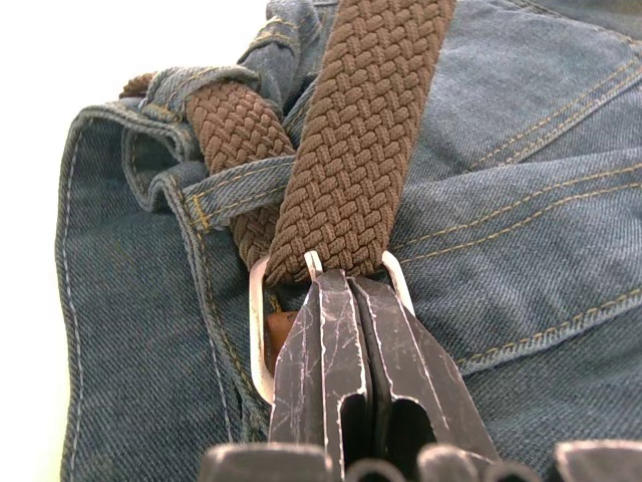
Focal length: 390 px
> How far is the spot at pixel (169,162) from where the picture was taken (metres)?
about 0.13 m
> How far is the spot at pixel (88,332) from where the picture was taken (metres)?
about 0.11 m
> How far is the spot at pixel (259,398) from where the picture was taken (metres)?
about 0.09 m
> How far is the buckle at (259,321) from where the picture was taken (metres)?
about 0.09 m
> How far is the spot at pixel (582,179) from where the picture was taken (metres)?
about 0.12 m
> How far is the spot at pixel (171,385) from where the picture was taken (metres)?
about 0.10 m
